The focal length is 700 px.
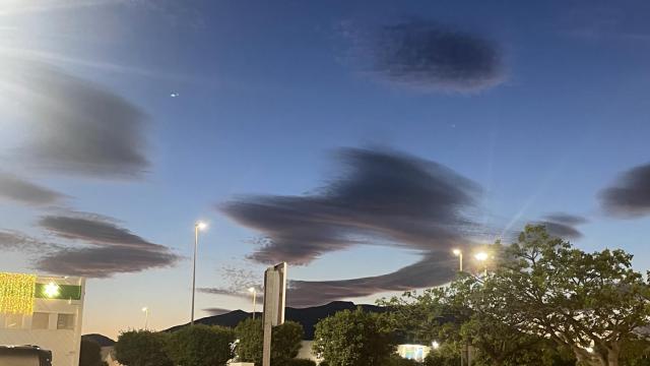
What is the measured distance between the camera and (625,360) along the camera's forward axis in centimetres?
2953

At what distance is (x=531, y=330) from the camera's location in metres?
27.2

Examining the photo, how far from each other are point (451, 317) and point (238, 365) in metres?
14.8

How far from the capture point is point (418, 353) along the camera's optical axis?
5391cm

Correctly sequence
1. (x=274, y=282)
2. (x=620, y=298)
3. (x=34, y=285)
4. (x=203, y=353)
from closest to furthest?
(x=274, y=282), (x=620, y=298), (x=34, y=285), (x=203, y=353)

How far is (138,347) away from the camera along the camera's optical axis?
48031 millimetres

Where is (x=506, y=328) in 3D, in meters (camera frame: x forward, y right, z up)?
(26.33, 6.85, -5.51)

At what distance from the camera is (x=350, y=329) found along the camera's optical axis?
33.7m

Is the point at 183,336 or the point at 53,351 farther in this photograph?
the point at 183,336

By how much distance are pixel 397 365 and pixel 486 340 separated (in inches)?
437

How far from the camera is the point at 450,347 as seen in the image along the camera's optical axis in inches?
1035

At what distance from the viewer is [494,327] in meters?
26.2

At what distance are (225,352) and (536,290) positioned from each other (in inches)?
920

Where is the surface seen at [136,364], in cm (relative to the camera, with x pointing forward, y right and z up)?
(4809, -1300, -1251)

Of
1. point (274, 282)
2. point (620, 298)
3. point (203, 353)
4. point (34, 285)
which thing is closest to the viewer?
point (274, 282)

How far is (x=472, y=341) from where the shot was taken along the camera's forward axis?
1029 inches

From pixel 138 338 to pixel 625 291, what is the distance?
33.9 metres

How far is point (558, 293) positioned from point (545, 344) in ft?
14.6

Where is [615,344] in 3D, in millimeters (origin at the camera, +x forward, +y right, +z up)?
(25203, 10522, -5821)

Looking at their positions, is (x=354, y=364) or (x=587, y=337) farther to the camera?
(x=354, y=364)

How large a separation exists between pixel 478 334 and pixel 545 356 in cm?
450

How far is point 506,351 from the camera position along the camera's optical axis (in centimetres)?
2845
